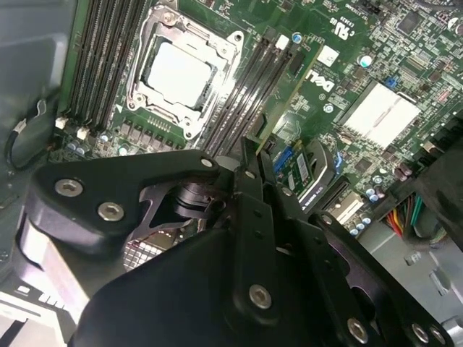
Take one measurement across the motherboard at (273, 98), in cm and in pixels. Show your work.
Physical span ≈ 32.3 cm
Edges: (66, 65), (445, 127)
Span in pixels = √((445 − 66)² + (127 − 65)²) = 384 px
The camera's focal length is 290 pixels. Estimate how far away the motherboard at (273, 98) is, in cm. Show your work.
Depth = focal length × physical span ÷ span in pixels = 290 × 32.3 ÷ 384 = 24.4 cm
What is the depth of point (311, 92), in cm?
23.4
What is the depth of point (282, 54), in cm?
21.8
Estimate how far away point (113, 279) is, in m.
0.066
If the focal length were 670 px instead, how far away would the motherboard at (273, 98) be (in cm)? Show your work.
Depth = focal length × physical span ÷ span in pixels = 670 × 32.3 ÷ 384 = 56.4 cm
